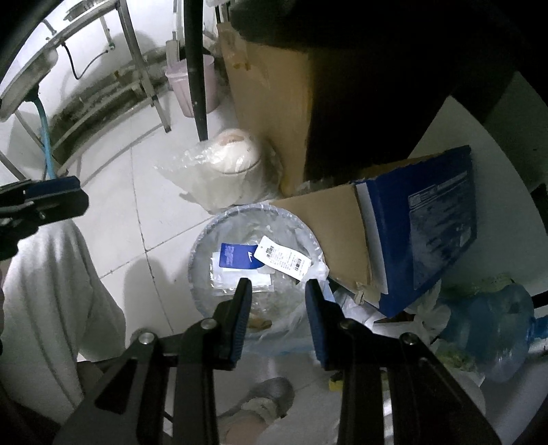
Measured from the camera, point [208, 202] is 61 centimeters away.
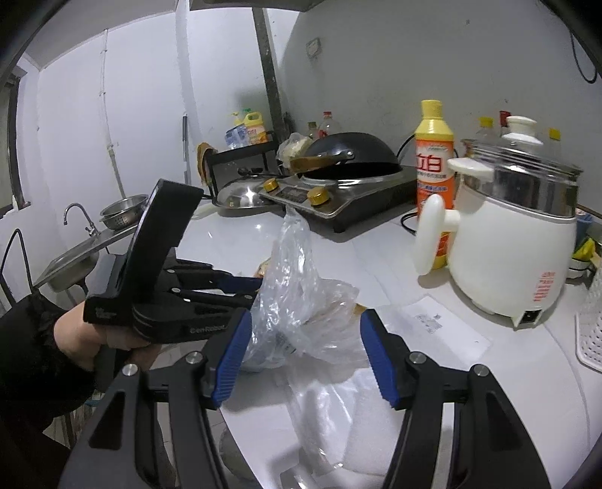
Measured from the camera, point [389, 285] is 30 centimeters away.
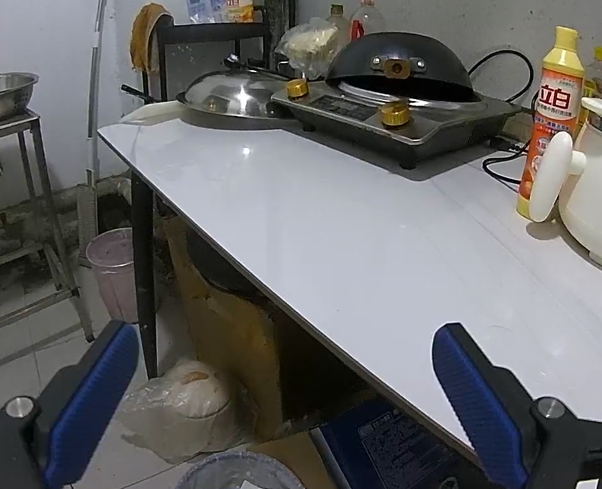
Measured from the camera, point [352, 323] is 29 centimeters away.
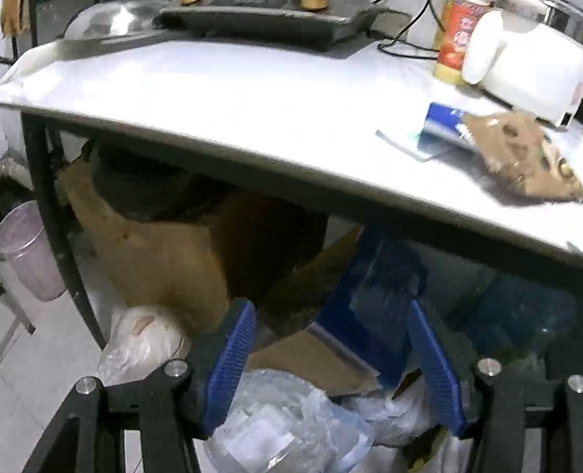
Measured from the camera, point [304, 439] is 47 centimeters away.
